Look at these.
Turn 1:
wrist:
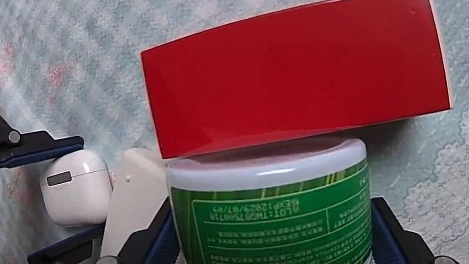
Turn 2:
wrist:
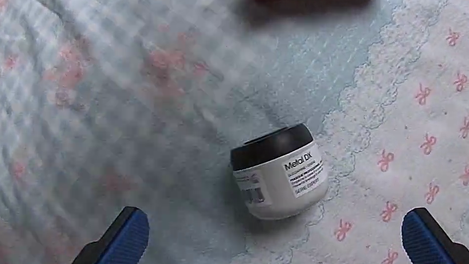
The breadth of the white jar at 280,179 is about 5.2 cm.
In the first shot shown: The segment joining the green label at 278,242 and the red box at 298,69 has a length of 5.1 cm.
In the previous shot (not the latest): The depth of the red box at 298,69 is 9.2 cm.
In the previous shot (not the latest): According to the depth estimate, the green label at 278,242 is 7.3 cm from the camera.
